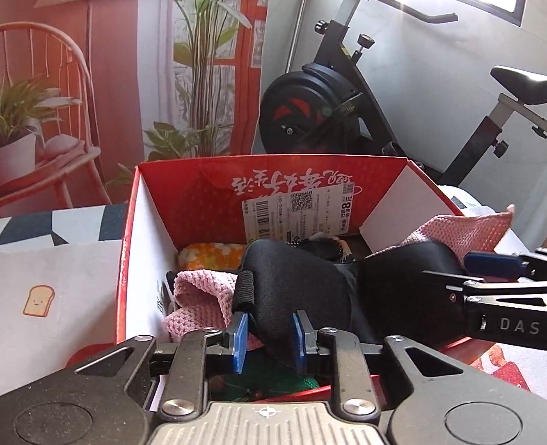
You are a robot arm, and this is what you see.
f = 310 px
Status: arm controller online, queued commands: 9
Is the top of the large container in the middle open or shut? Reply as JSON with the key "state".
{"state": "open"}
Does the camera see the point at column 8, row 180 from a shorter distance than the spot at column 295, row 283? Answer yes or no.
No.
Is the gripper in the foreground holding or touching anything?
Its blue-tipped fingers are at a black padded item, but it isn't clear whether they are gripping it.
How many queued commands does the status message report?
9 commands
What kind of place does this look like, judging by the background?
It looks like an indoor room with an exercise bike and a backdrop showing a chair and plants.
